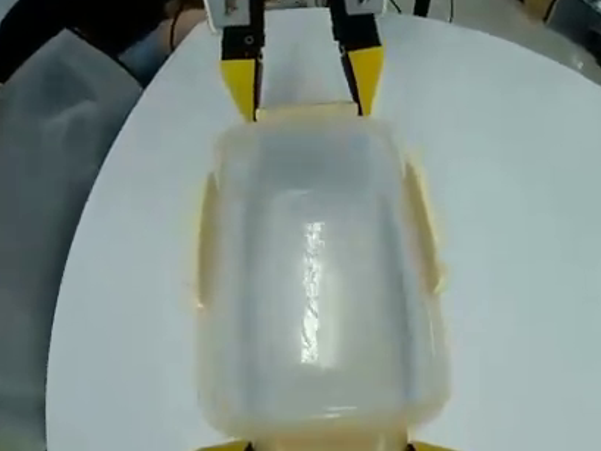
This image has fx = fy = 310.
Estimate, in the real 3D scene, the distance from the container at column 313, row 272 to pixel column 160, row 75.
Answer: about 37.5 centimetres
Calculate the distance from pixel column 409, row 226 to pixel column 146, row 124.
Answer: about 30.2 centimetres
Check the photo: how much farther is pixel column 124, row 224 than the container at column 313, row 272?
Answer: about 6.0 centimetres
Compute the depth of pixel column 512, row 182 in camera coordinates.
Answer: about 24.5 centimetres
